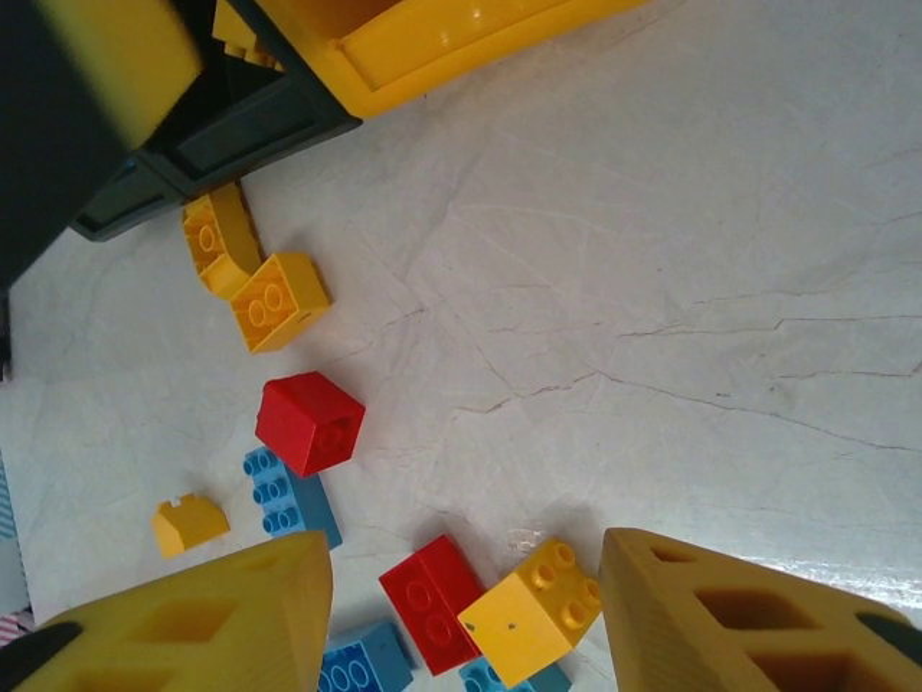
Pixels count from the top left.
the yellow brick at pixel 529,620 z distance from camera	7.8 inches.
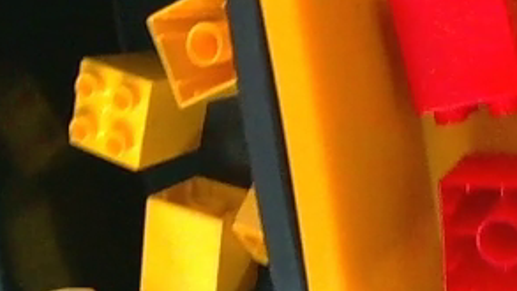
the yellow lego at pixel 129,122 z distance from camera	9.3 inches.
